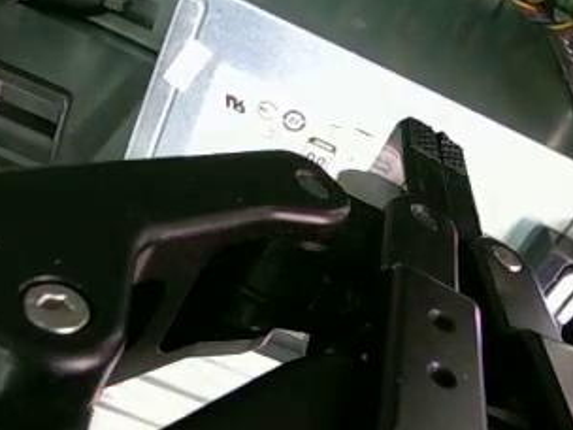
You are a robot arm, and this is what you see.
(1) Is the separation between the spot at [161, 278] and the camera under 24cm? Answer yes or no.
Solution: yes
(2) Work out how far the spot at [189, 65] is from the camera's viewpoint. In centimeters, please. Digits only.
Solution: 21.1
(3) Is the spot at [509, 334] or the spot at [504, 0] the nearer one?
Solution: spot at [509, 334]
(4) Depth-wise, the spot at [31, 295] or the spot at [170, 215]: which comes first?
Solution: spot at [31, 295]
